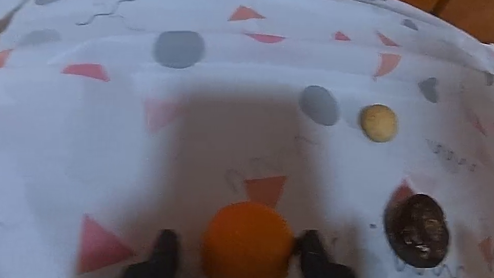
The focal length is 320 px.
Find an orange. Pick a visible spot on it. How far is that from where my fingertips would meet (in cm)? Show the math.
Where the fingertips would meet: pixel (236, 235), depth ≈ 13.1 cm
Orange: pixel (246, 241), depth ≈ 10.7 cm
Ahead = object depth - fingertip depth = 10.7 - 13.1 = -2.4 cm
Right of the fingertips ≈ 0.4 cm
Down from the fingertips ≈ -0.4 cm
Distance = √(ahead² + right² + down²) = √((-2.4)² + 0.4² + (-0.4)²) = 2.5 cm
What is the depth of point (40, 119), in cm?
13.7
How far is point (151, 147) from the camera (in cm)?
15.4
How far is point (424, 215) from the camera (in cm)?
15.4
